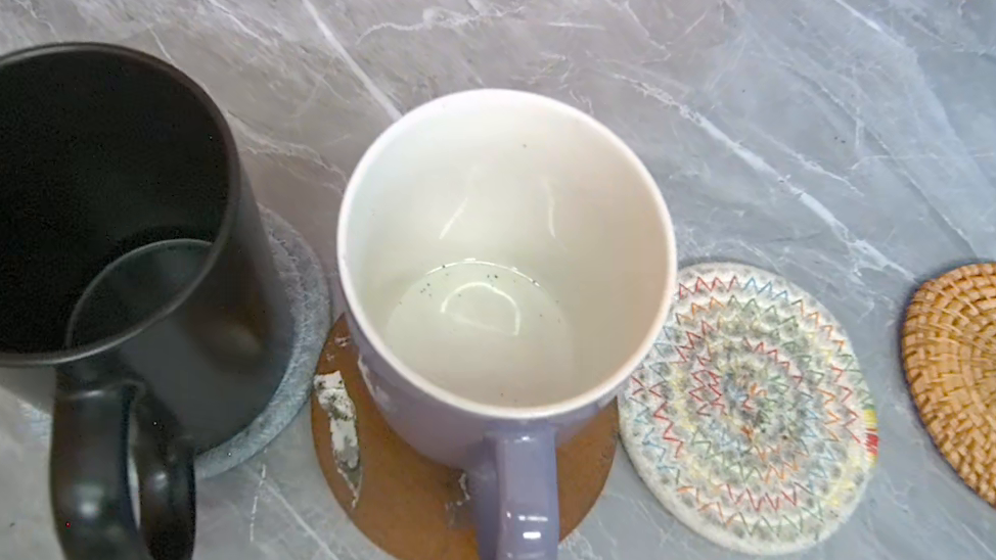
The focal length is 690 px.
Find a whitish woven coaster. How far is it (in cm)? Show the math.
Location: (742, 409)
Opposite edges: (699, 534), (812, 297)
Size in pixels = √((812 − 699)² + (534 − 297)²) = 263 px
Actual size ≈ 10.5 cm
Depth = focal length × actual size ÷ size in pixels = 690 × 10.5 ÷ 263 = 27.5 cm
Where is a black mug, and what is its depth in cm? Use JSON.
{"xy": [68, 247], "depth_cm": 22.5}
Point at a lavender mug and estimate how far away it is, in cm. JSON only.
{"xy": [504, 222], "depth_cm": 23.4}
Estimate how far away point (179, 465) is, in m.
0.206
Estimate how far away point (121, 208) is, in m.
0.230
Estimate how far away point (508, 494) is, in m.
0.162
